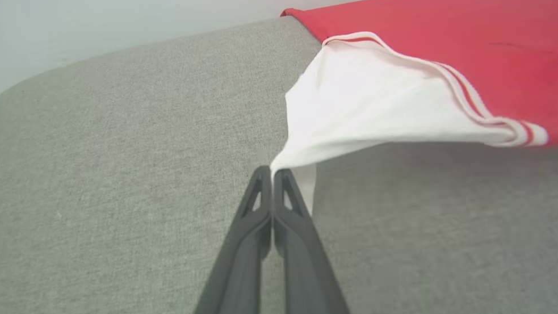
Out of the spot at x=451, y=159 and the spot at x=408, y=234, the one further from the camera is the spot at x=451, y=159.
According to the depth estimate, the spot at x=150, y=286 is 0.15 m from the camera.
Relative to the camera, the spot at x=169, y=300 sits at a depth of 0.14 m.
